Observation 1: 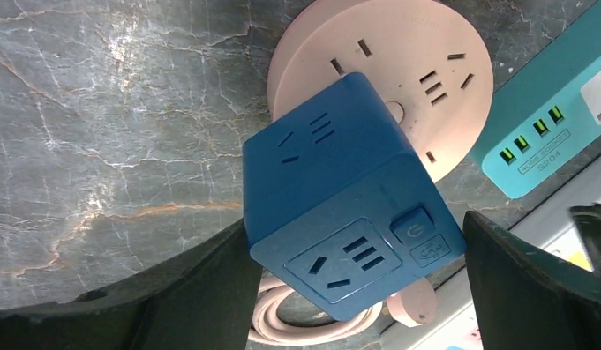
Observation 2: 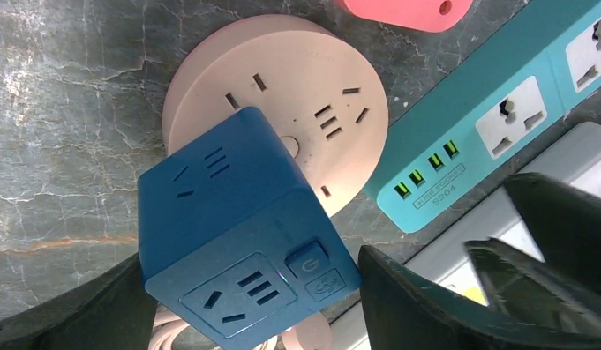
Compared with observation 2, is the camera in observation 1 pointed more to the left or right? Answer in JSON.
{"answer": "left"}
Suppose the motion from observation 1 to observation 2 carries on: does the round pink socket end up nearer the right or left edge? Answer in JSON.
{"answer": "left"}
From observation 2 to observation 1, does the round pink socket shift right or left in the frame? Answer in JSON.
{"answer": "right"}
